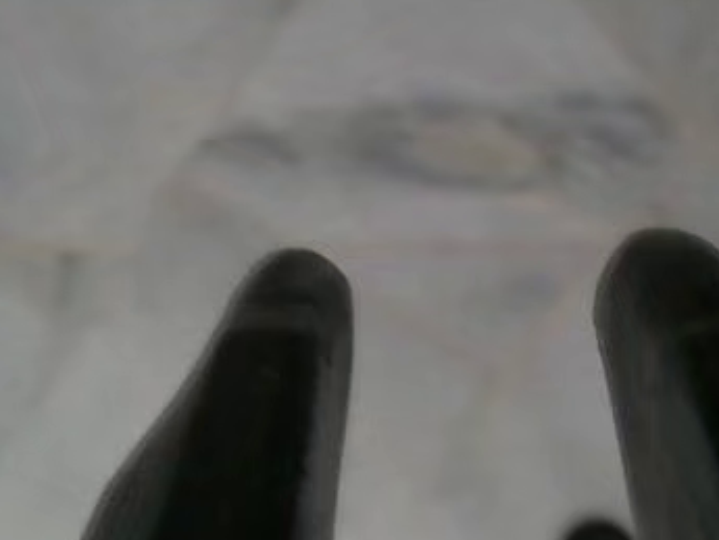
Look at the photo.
the tiled floor seen at (x=57, y=51) vs point (x=246, y=397) farther: The tiled floor seen at (x=57, y=51)
point (x=488, y=472) depth from viewpoint: 25.7 inches
depth to point (x=699, y=80): 25.3 inches
the tiled floor seen at (x=57, y=51) to point (x=388, y=472) straight line: 19.2 inches
Distance (point (x=246, y=397), point (x=469, y=374)): 23.8 inches
